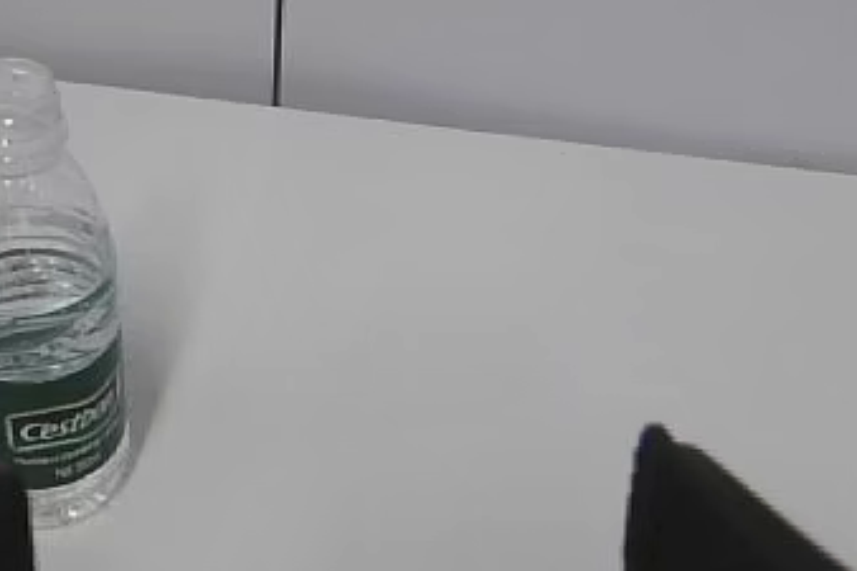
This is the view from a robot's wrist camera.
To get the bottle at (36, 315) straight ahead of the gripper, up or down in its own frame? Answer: The gripper should go down.
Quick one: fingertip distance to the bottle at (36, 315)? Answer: Around 11.7 inches, I'd say.
